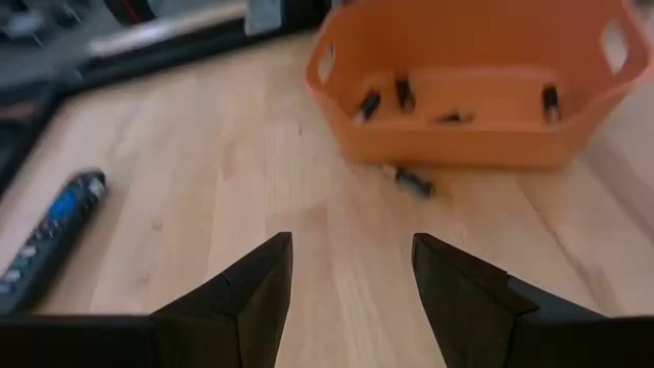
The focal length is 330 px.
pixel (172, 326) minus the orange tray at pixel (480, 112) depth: -0.24 m
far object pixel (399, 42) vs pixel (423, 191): Pixel (399, 42)
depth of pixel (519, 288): 0.07 m
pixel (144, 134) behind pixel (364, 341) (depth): 0.18 m
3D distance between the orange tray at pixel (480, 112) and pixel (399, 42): 0.10 m
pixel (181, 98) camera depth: 0.40 m
